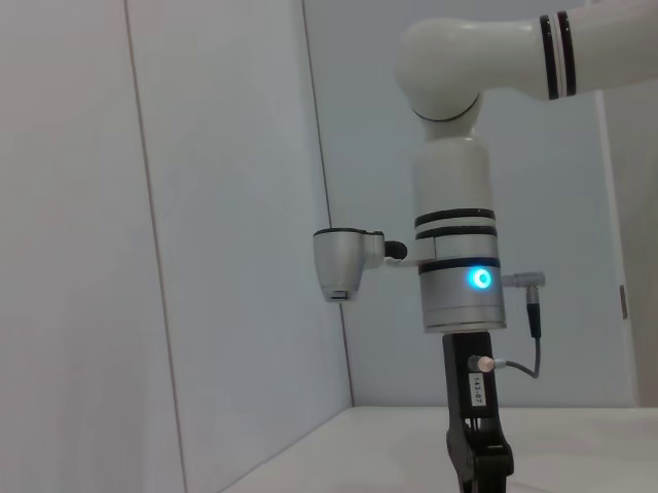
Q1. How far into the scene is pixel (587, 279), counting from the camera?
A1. approx. 30.7 inches

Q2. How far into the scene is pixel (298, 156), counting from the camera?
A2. approx. 35.0 inches

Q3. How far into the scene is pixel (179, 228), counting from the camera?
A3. approx. 25.2 inches

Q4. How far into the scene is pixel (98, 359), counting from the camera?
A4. approx. 20.9 inches

